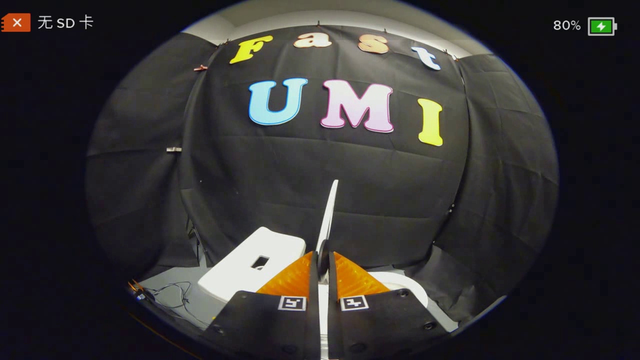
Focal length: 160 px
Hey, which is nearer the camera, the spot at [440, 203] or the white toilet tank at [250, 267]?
the white toilet tank at [250, 267]

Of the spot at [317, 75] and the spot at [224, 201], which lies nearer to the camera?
the spot at [317, 75]

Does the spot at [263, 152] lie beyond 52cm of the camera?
yes

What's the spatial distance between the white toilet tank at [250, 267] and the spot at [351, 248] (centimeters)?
75.0cm

